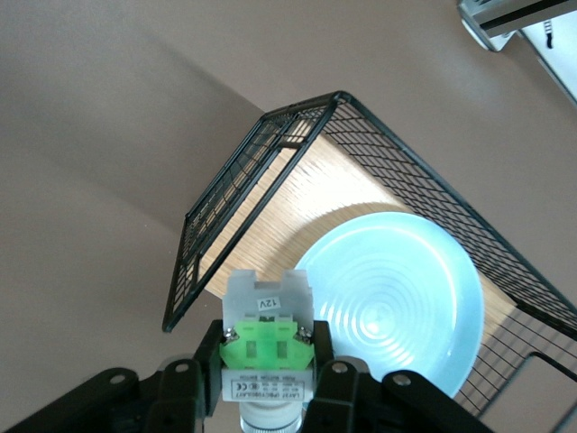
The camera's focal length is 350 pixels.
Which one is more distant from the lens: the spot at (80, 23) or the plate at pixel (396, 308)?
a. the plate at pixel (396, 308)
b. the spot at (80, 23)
b.
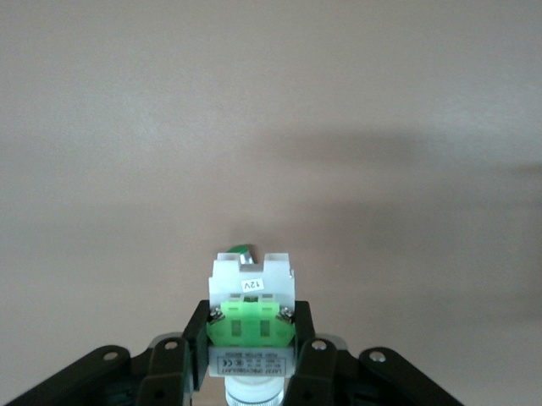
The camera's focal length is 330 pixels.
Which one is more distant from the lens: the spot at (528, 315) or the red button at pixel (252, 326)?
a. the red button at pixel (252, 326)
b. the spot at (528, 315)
b.
